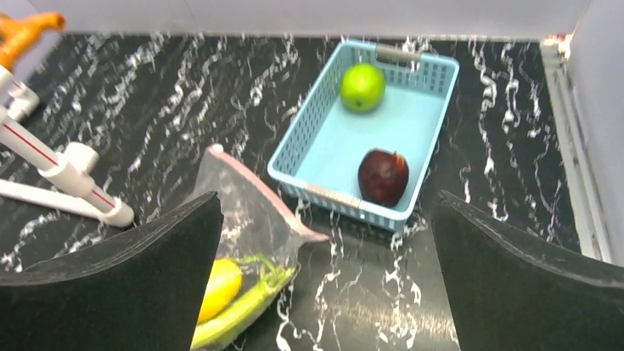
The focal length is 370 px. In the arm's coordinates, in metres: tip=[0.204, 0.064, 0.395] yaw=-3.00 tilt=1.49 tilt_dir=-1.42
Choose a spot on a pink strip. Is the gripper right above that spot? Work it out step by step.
Pink strip: at (312, 235)
Spot straight below the gripper: (365, 341)
Error right in the picture ~ -0.063 m
Error up in the picture ~ 0.134 m
Picture right, in the arm's axes = (cos(yaw), sin(yaw)) = (cos(-3.00), sin(-3.00)) = (-0.990, -0.141)
Picture up, in the arm's axes = (-sin(yaw), cos(yaw)) = (0.141, -0.990)
Move = error right * picture right + error up * picture up = -0.063 * (-0.990, -0.141) + 0.134 * (0.141, -0.990) = (0.081, -0.124) m
New position = tip + move = (0.204, 0.064) + (0.081, -0.124) = (0.285, -0.060) m
Distance to move = sqrt(0.081**2 + (-0.124)**2) = 0.148 m
Lined up (within 0.02 m)? 0.148 >= 0.02, so no
